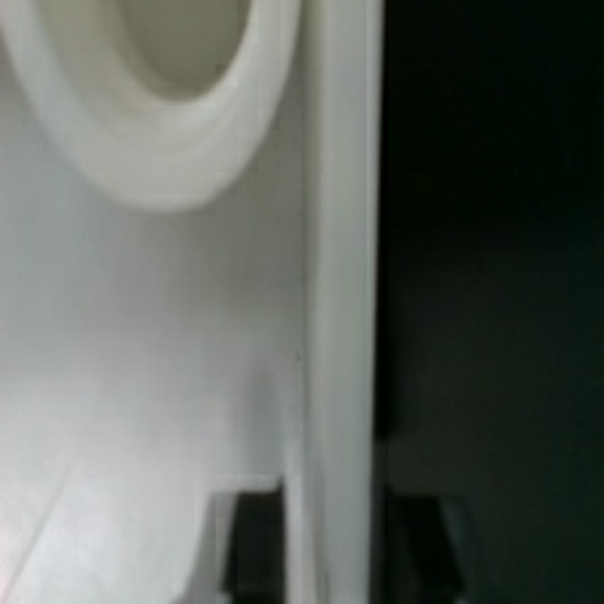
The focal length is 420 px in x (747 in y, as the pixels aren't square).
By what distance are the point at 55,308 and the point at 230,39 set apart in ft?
0.15

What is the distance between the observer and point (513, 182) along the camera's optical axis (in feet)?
0.28

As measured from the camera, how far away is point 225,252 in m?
0.08

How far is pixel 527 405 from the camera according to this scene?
3.85 inches

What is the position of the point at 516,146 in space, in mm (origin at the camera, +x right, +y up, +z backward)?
(42, 17, -85)

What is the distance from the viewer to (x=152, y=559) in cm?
9.5

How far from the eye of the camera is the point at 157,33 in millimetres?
74

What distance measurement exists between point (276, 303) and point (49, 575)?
6.1 centimetres

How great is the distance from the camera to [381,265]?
88 millimetres

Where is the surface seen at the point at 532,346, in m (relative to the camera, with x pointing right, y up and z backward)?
(0.050, -0.006, -0.095)

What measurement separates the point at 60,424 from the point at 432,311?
78 millimetres

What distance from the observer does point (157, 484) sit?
0.09 m

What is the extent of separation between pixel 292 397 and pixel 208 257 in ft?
0.08

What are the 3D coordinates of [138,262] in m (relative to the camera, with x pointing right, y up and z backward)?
(-0.032, 0.004, -0.082)

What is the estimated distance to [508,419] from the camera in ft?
0.32

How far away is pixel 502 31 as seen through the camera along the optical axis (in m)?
0.08

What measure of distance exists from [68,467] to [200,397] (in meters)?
0.03
